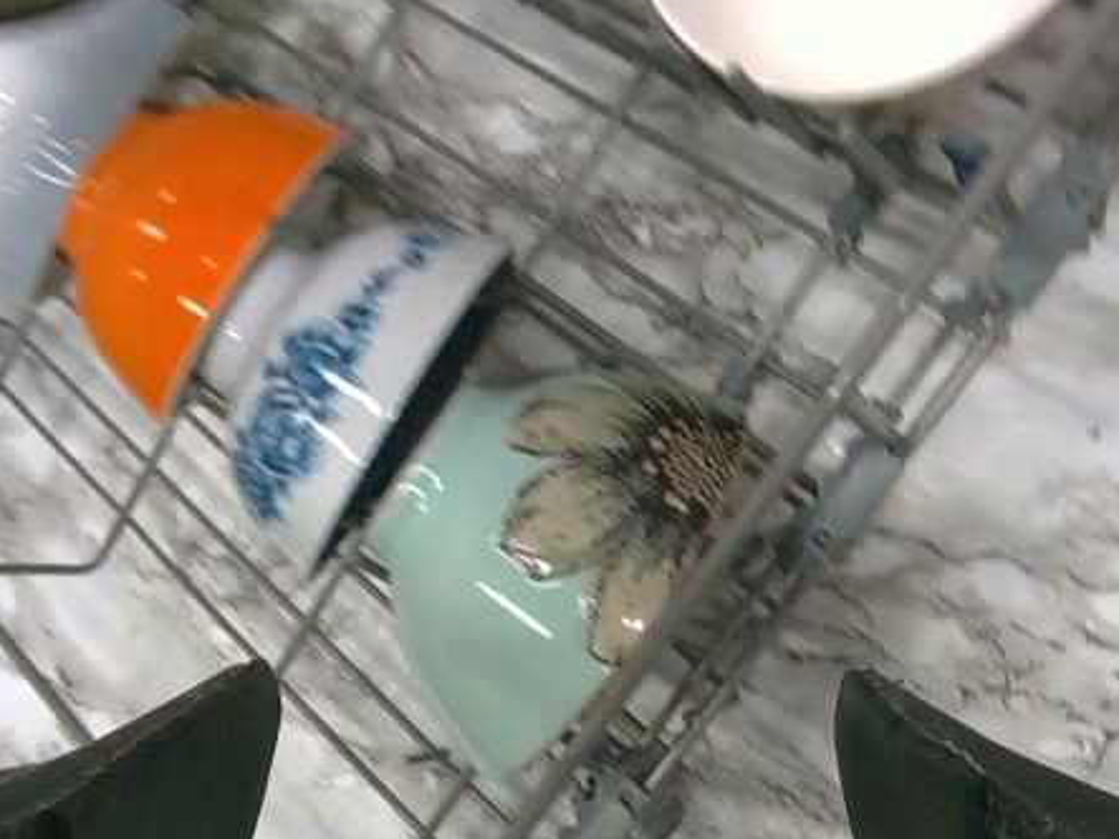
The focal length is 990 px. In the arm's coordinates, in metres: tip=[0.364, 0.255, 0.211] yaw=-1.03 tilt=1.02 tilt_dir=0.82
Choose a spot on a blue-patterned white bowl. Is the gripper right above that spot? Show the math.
Blue-patterned white bowl: at (342, 344)
Spot straight below the gripper: (649, 686)
Gap right in the picture ≈ -0.091 m
Gap up in the picture ≈ 0.086 m
Picture right, in the arm's axes = (cos(yaw), sin(yaw)) = (cos(-1.03), sin(-1.03)) = (0.515, -0.857)
Picture up, in the arm's axes = (-sin(yaw), cos(yaw)) = (0.857, 0.515)
Move = gap right · picture right + gap up · picture up = -0.091 · (0.515, -0.857) + 0.086 · (0.857, 0.515) = (0.027, 0.122) m
New position = tip + move = (0.364, 0.255) + (0.027, 0.122) = (0.391, 0.377) m
Distance to move = √(0.027² + 0.122²) = 0.125 m
Lined up (within 0.02 m)? 0.125 ≥ 0.02, so no
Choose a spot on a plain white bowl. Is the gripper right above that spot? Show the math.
Plain white bowl: at (11, 104)
Spot straight below the gripper: (649, 686)
Gap right in the picture ≈ -0.216 m
Gap up in the picture ≈ 0.180 m
Picture right, in the arm's axes = (cos(yaw), sin(yaw)) = (cos(-1.03), sin(-1.03)) = (0.515, -0.857)
Picture up, in the arm's axes = (-sin(yaw), cos(yaw)) = (0.857, 0.515)
Move = gap right · picture right + gap up · picture up = -0.216 · (0.515, -0.857) + 0.180 · (0.857, 0.515) = (0.043, 0.278) m
New position = tip + move = (0.364, 0.255) + (0.043, 0.278) = (0.407, 0.533) m
Distance to move = √(0.043² + 0.278²) = 0.281 m
Lined up (within 0.02 m)? 0.281 ≥ 0.02, so no
